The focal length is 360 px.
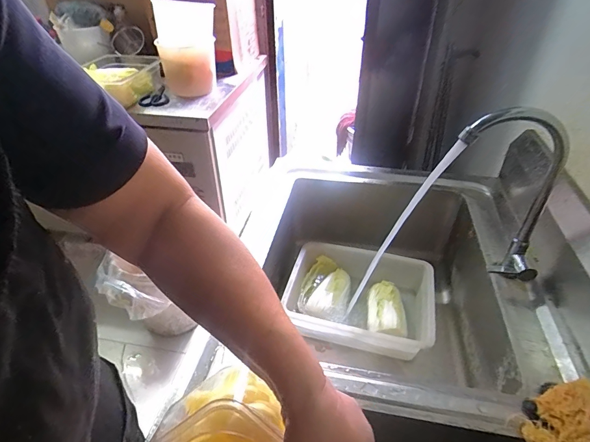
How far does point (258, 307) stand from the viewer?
0.285 metres

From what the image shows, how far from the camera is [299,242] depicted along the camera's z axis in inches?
40.85

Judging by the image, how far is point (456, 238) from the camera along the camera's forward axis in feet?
3.171

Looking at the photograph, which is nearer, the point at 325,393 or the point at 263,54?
the point at 325,393

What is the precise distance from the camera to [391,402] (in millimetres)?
473

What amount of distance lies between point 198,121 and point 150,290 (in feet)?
2.041

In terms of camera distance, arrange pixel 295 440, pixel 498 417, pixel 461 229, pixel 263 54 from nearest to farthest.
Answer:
pixel 295 440, pixel 498 417, pixel 461 229, pixel 263 54

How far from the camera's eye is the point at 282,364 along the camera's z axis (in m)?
0.272

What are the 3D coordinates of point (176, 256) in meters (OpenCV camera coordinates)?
(-0.095, 0.028, 0.291)

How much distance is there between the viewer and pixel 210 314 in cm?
29.6

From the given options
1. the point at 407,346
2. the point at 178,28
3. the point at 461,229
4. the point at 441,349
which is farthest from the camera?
the point at 178,28

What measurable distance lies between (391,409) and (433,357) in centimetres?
38.9

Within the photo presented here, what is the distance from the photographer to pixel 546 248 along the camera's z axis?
2.237 ft

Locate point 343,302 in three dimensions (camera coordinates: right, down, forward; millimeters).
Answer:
(112, 188, 839)

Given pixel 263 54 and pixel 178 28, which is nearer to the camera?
pixel 178 28

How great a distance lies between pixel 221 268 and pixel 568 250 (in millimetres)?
629

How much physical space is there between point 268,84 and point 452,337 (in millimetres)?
1720

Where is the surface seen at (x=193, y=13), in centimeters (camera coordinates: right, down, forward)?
(-37.3, -76.1, 133.6)

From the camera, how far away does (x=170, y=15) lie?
1.315m

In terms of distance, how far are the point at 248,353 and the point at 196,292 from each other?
0.211ft

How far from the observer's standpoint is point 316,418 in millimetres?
266

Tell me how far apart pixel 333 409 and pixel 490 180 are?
0.802 m

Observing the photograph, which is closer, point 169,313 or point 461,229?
point 461,229
